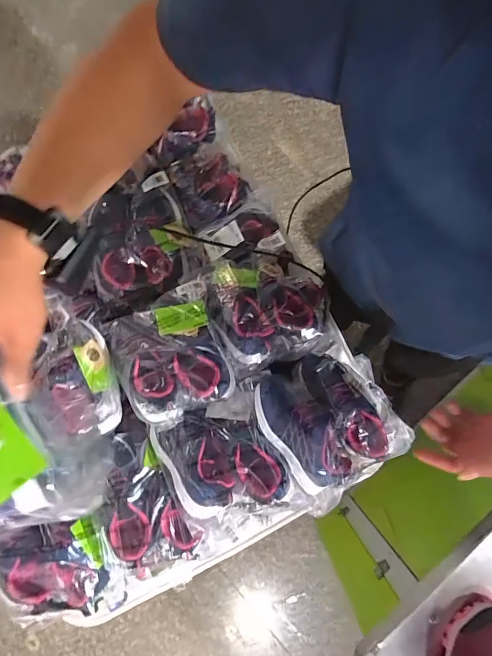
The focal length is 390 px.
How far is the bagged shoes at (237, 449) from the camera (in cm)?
57.7
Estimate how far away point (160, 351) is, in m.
0.58
